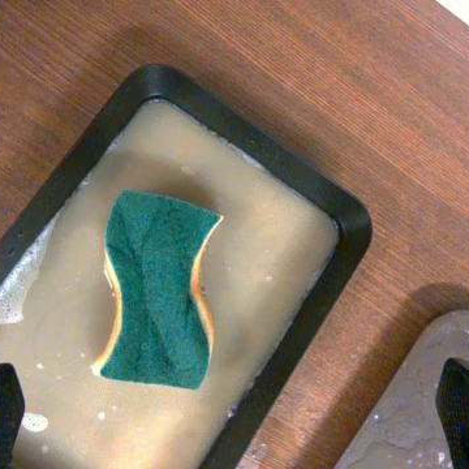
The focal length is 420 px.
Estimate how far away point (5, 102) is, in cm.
28.8
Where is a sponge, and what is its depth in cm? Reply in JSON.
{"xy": [158, 351], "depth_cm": 25.4}
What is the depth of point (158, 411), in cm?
27.8
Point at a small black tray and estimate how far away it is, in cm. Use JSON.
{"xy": [158, 82], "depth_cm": 28.0}
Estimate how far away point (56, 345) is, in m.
0.271
